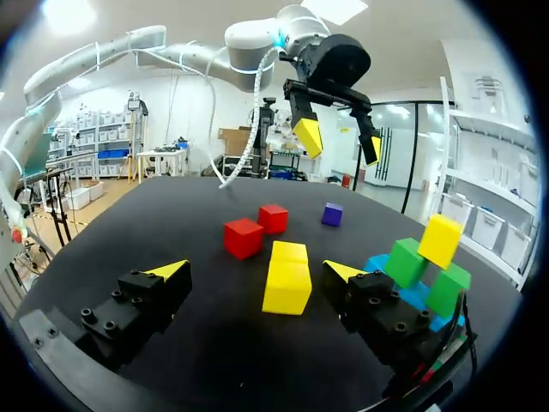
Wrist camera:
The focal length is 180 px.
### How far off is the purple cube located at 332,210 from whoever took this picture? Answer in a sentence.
The range from the camera to the purple cube located at 332,210 is 28.2 cm.

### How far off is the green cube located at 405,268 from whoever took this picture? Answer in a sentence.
The range from the camera to the green cube located at 405,268 is 9.8 cm.

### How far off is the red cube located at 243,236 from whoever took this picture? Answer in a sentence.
The range from the camera to the red cube located at 243,236 is 17.3 cm.

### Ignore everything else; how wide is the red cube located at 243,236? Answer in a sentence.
A grasp on the red cube located at 243,236 requires a jaw opening of about 4.0 cm.

